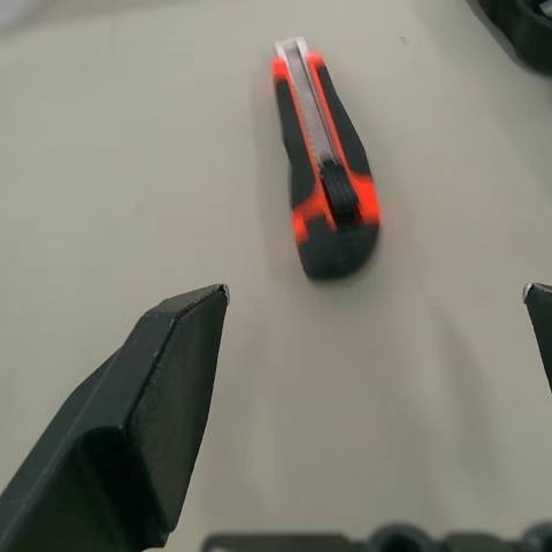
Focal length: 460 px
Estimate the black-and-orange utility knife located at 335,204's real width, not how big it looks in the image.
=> I'd put it at 3.4 cm.
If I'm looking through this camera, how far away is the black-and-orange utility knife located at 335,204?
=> About 18.9 cm.
